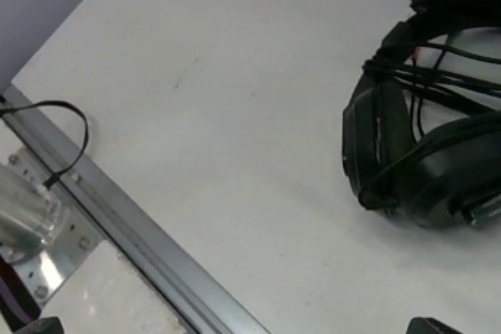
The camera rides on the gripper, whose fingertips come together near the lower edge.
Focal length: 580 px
Should the TCP slide left or right to align with the all-black headphones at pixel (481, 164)? Reply in plain English. Right, I think.
What forward advance puts the fingertips level with the all-black headphones? Reply in plain English. Close to 166 millimeters.
